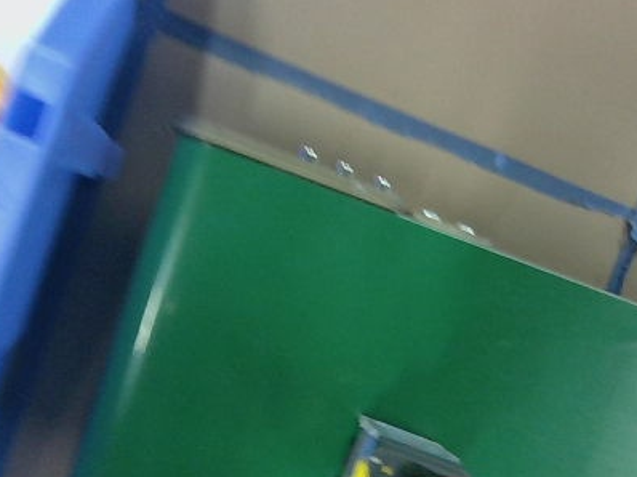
Is the spot at [184, 408] farther from the camera than the spot at [319, 29]?
no

Is the spot at [61, 117] farther from the camera than the spot at [124, 106]?
no

Is the spot at [204, 16] farther from the camera than the spot at [183, 183]?
yes

Depth estimate for the spot at [244, 420], please.
25.8 centimeters

